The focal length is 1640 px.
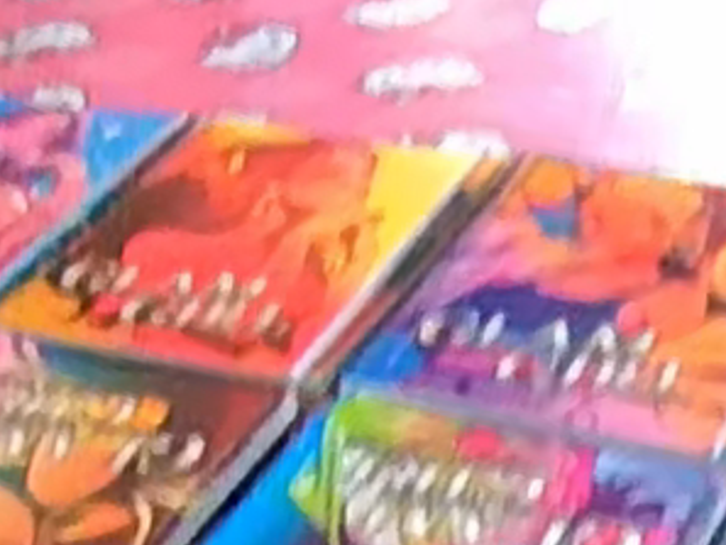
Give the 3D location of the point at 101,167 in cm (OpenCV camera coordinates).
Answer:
(-12.6, -5.0, 79.9)

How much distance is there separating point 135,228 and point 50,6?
669 millimetres

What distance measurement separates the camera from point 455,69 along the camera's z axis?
1.144 metres

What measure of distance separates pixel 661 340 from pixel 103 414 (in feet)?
0.695

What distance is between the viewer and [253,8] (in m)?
1.298

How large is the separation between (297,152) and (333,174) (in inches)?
1.13

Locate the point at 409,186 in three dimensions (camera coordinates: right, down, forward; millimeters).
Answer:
(21, -38, 747)

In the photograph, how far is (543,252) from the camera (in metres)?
0.682

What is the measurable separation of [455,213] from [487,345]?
11.1 cm

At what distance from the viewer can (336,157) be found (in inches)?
30.67

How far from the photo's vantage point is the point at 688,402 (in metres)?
0.579

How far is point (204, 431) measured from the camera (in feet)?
1.963

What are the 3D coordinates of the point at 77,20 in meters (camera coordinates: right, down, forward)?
(-0.228, -0.199, 1.327)

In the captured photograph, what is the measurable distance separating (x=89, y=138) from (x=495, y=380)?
316 mm

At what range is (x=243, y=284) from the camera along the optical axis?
2.242ft

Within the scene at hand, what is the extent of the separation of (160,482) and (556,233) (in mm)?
215

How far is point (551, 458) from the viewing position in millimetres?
561

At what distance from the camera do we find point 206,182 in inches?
30.21
